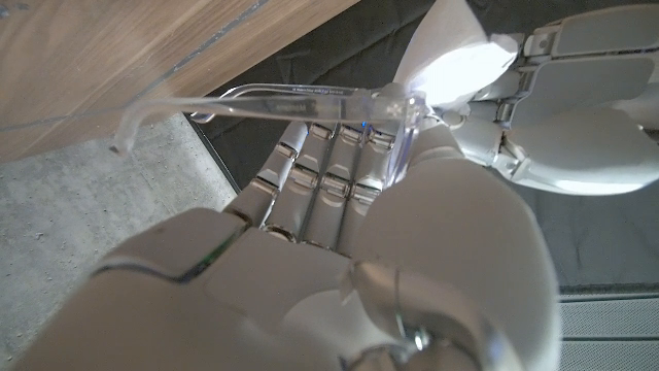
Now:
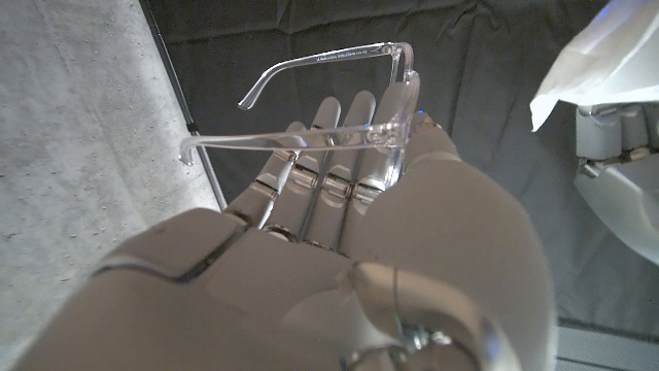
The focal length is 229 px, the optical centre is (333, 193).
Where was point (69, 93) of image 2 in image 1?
[154, 203]
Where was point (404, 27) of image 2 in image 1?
[393, 46]
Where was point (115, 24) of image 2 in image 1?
[174, 140]
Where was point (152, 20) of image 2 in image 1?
[197, 126]
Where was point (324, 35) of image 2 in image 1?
[326, 82]
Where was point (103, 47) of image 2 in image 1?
[169, 161]
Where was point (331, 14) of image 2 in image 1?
[327, 64]
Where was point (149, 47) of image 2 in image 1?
[199, 147]
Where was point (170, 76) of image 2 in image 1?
[218, 163]
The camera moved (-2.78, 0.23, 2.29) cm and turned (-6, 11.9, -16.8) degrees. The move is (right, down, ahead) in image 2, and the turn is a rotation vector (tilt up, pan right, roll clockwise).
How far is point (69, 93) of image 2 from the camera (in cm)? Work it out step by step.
Match in image 1: (154, 203)
Lens distortion: small, but non-square pixels can throw off triangulation
Estimated depth ≈ 50.3 cm
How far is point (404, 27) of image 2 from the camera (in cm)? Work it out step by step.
Match in image 1: (393, 46)
Lens distortion: small, but non-square pixels can throw off triangulation
Estimated depth ≈ 47.5 cm
